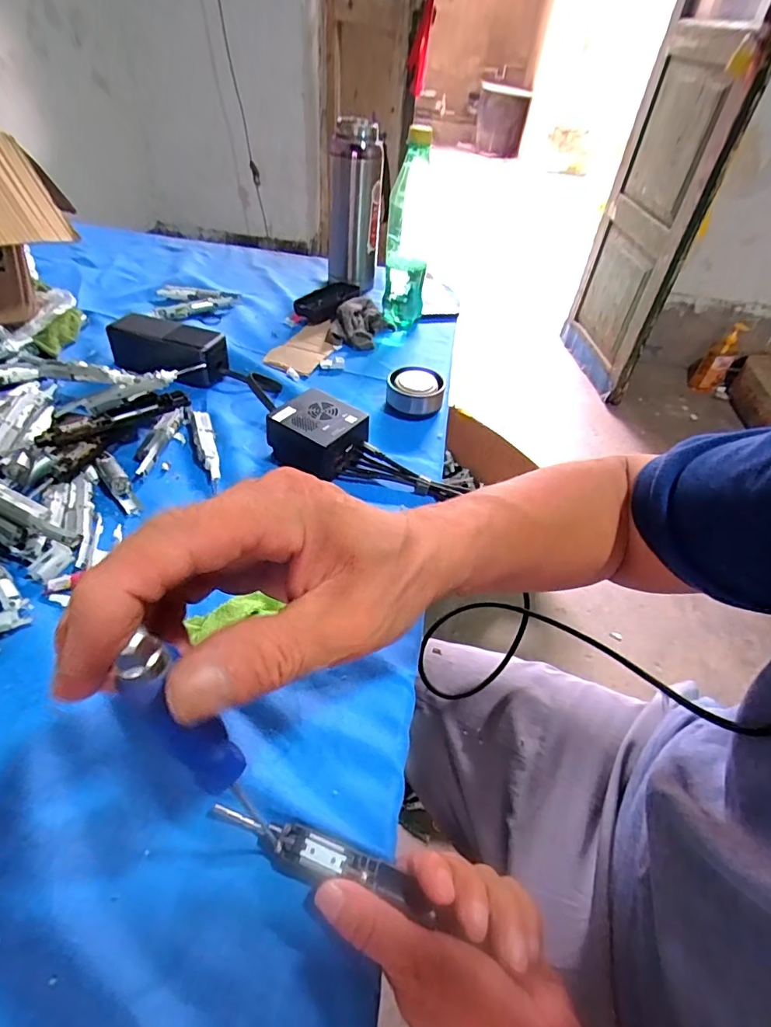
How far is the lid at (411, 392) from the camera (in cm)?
58.6
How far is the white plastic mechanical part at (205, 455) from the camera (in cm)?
50.0
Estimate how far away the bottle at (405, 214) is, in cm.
67.5
